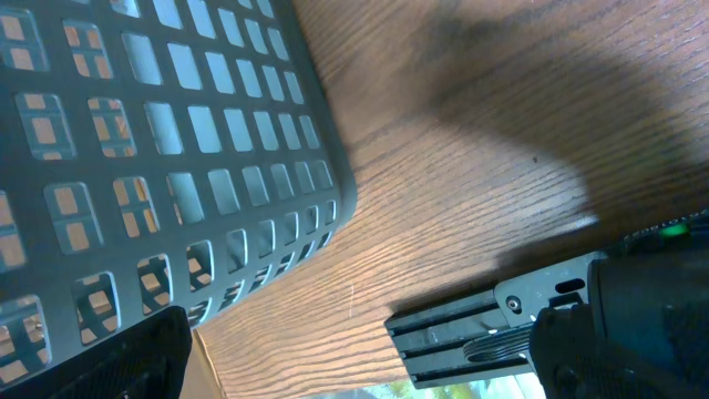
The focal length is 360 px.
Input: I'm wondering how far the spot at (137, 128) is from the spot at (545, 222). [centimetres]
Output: 23.7 centimetres
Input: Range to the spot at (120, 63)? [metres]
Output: 0.161 metres
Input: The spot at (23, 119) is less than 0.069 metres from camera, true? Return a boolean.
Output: false
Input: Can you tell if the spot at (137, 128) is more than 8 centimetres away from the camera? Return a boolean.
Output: true
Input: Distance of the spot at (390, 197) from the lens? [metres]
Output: 0.299 metres
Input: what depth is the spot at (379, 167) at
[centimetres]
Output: 30.0 centimetres
